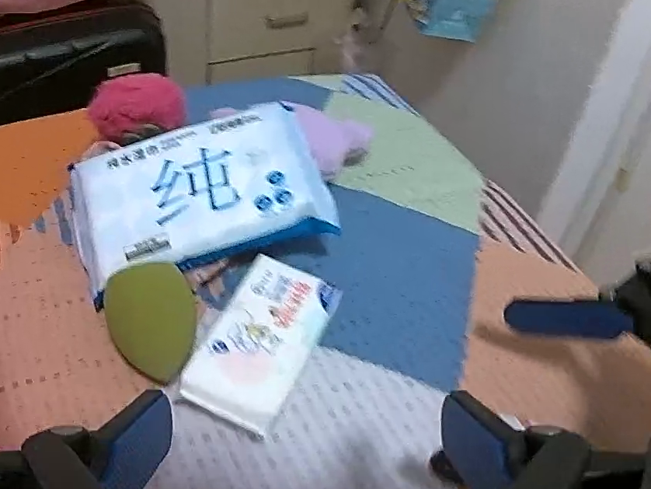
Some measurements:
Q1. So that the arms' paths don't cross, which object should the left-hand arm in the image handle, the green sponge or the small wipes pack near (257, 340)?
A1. The green sponge.

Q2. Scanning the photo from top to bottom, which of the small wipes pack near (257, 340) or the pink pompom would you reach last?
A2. The small wipes pack.

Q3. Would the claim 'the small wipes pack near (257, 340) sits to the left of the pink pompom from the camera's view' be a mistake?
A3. Yes.

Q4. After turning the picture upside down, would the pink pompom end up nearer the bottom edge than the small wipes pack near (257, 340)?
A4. Yes.

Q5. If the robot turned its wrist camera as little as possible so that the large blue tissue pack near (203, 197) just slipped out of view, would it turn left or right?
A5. Right.

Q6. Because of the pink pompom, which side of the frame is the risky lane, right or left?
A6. Left.

